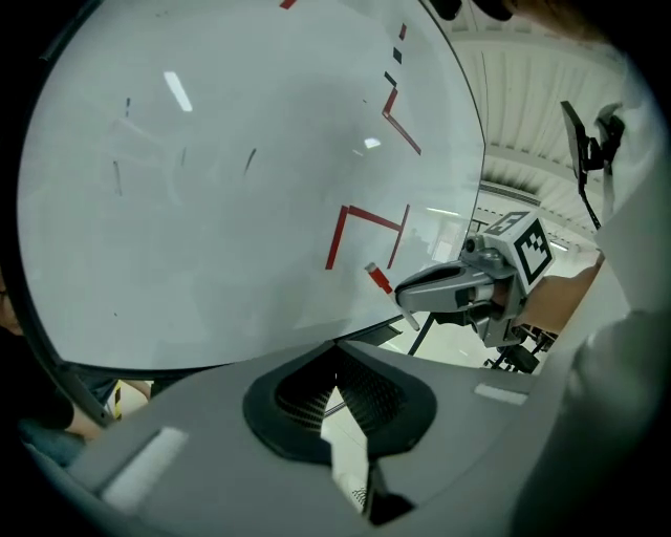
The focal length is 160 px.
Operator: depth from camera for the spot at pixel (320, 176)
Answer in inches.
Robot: 5.9 inches
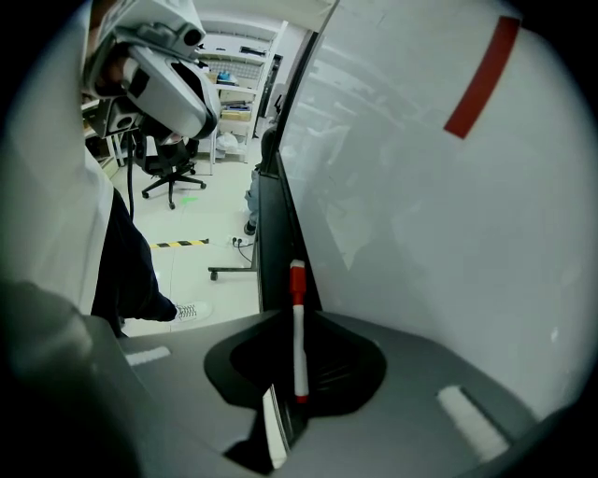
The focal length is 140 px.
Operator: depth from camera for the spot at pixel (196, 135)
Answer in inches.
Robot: 3.0 inches
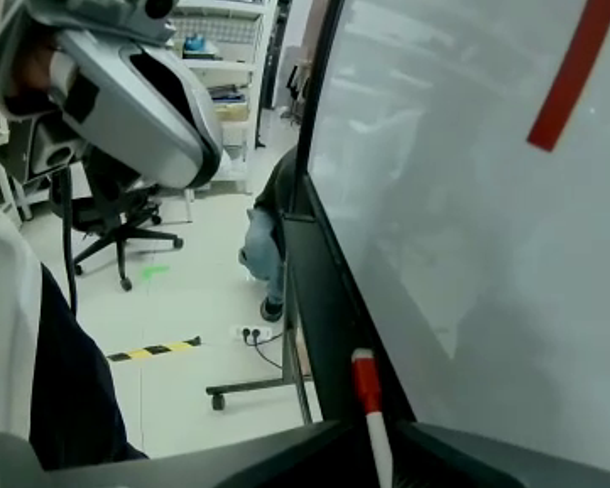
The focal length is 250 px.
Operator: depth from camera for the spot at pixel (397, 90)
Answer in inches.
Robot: 5.6 inches
